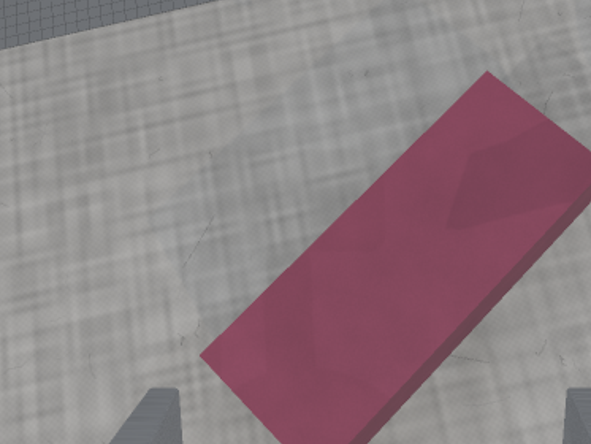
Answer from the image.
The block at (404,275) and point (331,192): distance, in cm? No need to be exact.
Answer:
7 cm.
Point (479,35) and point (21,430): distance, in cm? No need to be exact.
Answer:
26 cm.
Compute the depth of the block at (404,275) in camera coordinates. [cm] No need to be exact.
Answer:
28 cm.
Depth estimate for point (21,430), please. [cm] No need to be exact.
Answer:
33 cm.
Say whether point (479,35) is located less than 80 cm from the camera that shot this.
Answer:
Yes.
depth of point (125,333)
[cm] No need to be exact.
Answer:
33 cm.
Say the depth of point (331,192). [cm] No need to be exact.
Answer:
34 cm.
